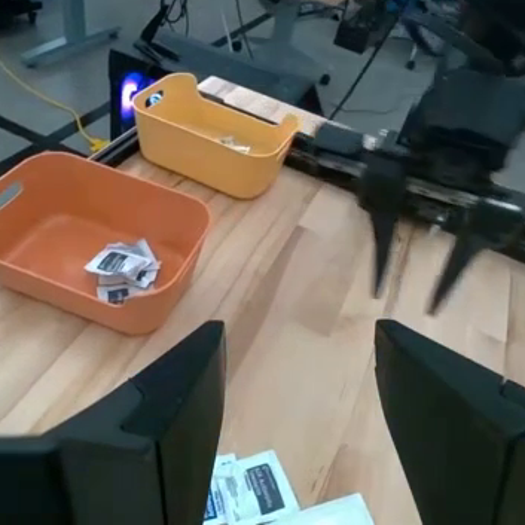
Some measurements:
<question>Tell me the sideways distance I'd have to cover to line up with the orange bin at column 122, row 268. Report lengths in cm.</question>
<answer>left by 14.9 centimetres</answer>
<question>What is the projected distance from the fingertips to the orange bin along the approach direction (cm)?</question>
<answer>35.4 centimetres</answer>
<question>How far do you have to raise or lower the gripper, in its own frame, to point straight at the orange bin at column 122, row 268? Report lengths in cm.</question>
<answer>down by 11.6 centimetres</answer>
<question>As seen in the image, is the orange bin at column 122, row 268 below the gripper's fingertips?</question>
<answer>no</answer>
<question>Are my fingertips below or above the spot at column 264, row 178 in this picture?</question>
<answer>below</answer>
